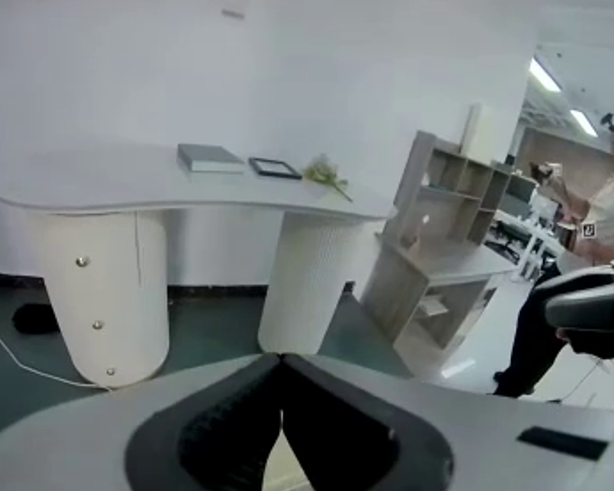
Question: Estimate the camera's range to pixel [251, 136]. In metres, please. Just the number.
Answer: 1.006

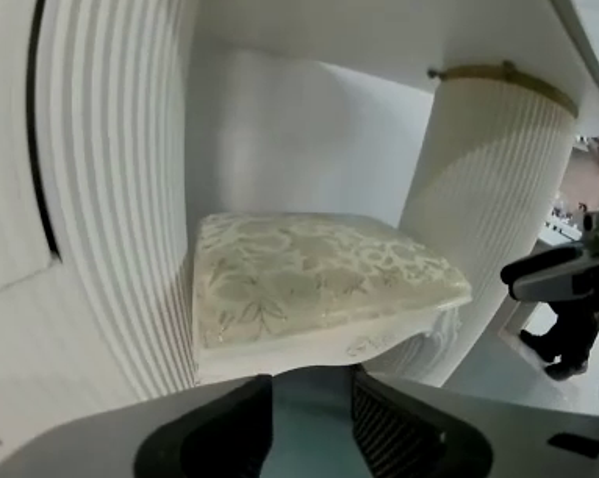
Question: Estimate the camera's range to pixel [186, 164]. In metres, please. Just the number.
Answer: 0.522

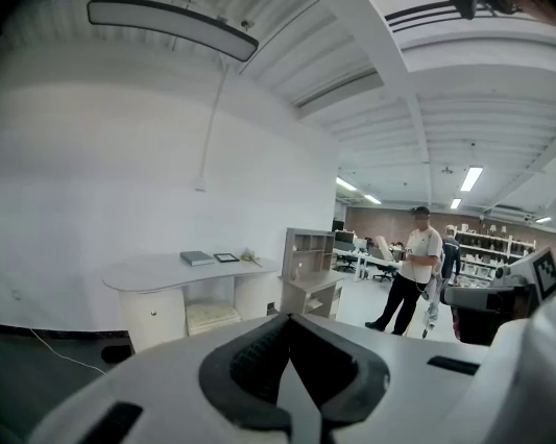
Question: Estimate the camera's range to pixel [381, 112]. In metres, please. Just the number.
Answer: 1.618

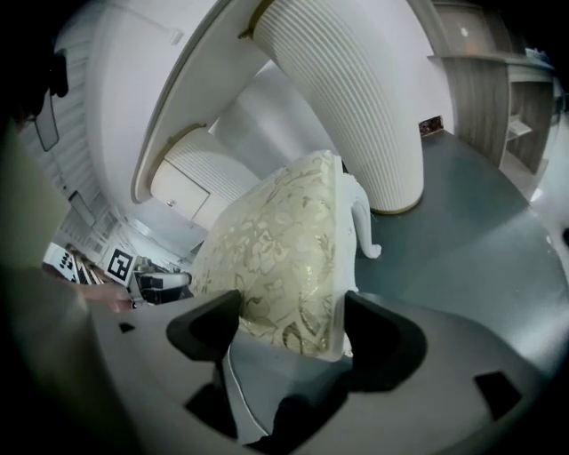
Question: Estimate the camera's range to pixel [316, 123]. In metres, please. Just the number.
Answer: 0.336

